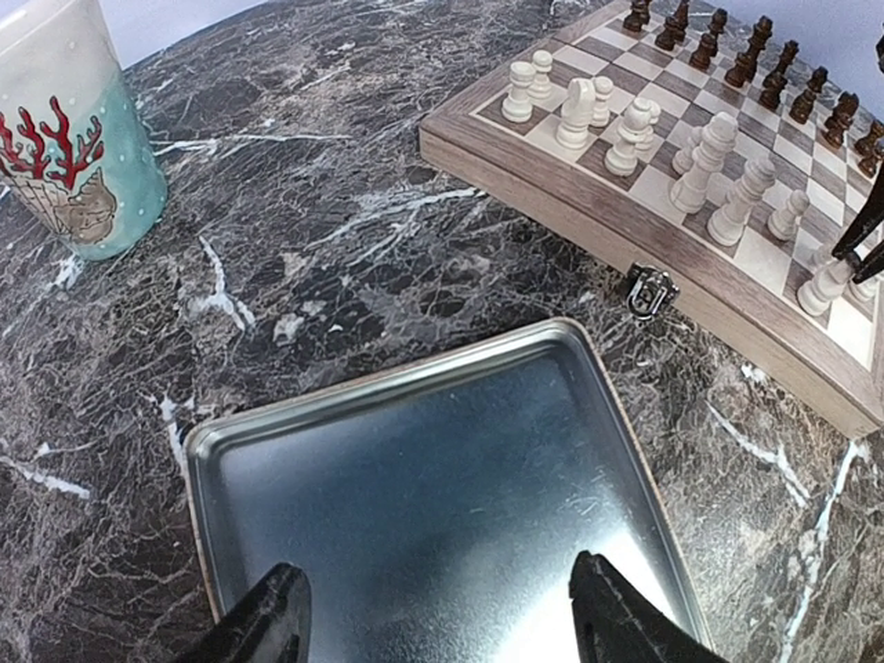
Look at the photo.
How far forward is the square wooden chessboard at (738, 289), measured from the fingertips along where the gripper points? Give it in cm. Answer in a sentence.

Measured along the approach axis, the fingertips are short of the square wooden chessboard at (738, 289) by 11.5 cm.

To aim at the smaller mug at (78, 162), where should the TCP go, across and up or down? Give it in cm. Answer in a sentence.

The alignment correction needed for the smaller mug at (78, 162) in the tool frame is 17.0 cm to the left and 9.1 cm up.

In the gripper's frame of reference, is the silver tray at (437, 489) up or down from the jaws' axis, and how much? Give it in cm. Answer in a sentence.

The gripper's vertical error to the silver tray at (437, 489), expressed in its own frame, is 3.6 cm down.

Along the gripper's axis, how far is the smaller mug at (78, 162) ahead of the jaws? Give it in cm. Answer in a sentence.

Along the tool axis, the smaller mug at (78, 162) sits beyond the tool tip by 12.6 cm.

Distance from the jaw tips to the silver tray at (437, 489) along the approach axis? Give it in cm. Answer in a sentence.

Projected onto the approach axis, the distance from the fingertips to the silver tray at (437, 489) comes to 7.1 cm.

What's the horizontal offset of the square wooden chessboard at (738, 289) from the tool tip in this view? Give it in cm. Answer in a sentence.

Seen from the wrist camera, the square wooden chessboard at (738, 289) is offset from the fingertips by 13.7 cm to the right.

